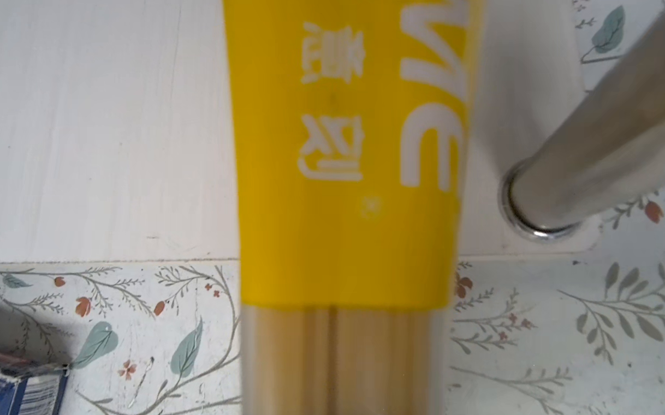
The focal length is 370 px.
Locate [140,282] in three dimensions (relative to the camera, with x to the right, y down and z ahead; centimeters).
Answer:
(-11.9, 4.4, 22.9)

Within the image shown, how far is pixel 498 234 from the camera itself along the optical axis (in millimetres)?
139

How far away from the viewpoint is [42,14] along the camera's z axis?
0.20 m

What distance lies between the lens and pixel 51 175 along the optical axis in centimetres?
17.9

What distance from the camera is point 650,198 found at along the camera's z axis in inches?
7.56

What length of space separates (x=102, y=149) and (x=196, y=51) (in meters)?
0.06

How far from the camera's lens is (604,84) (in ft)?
0.27

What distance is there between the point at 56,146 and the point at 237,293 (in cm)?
11.4

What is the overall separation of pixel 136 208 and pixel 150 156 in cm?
2.4

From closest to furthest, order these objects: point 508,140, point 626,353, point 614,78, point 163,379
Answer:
point 614,78, point 508,140, point 626,353, point 163,379

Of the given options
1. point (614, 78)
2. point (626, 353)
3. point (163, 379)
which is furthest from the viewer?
point (163, 379)

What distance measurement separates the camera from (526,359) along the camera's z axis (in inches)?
7.27

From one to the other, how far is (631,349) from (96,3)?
32.0 cm

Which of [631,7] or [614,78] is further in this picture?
[631,7]

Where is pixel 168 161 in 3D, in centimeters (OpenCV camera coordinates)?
(-7.5, -2.0, 17.0)

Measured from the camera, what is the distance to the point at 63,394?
0.22 metres

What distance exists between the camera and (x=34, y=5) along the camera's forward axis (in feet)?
0.67

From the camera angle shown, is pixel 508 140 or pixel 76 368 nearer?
pixel 508 140

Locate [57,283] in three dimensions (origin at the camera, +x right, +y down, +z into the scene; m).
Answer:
(-0.177, 0.047, 0.238)

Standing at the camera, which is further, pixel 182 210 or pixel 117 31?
pixel 117 31

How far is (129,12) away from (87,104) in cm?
5.0

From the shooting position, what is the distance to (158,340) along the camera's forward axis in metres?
0.22

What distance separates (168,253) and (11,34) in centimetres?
15.4
